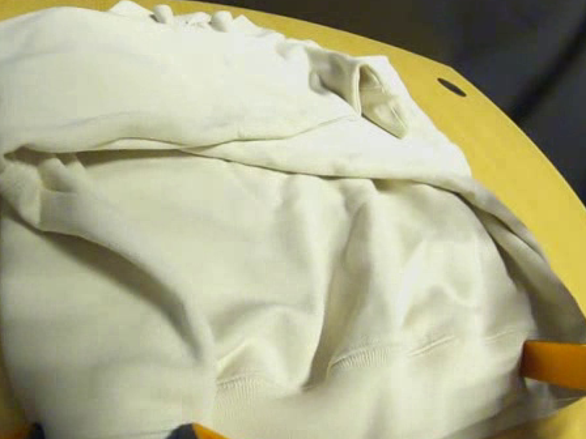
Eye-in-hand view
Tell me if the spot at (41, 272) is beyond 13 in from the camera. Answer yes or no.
No.
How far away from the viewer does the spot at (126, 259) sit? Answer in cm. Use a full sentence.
The spot at (126, 259) is at a depth of 15.5 cm.
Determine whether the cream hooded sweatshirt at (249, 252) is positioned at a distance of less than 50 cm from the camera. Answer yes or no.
Yes.
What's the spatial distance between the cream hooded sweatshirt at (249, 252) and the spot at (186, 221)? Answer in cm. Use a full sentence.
Between the cream hooded sweatshirt at (249, 252) and the spot at (186, 221), the distance is 3.5 cm.
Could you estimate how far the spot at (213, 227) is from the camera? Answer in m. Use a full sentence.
Looking through the camera, the spot at (213, 227) is about 0.205 m away.
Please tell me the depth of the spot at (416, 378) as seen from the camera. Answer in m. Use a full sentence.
From the viewpoint of this photo, the spot at (416, 378) is 0.182 m away.
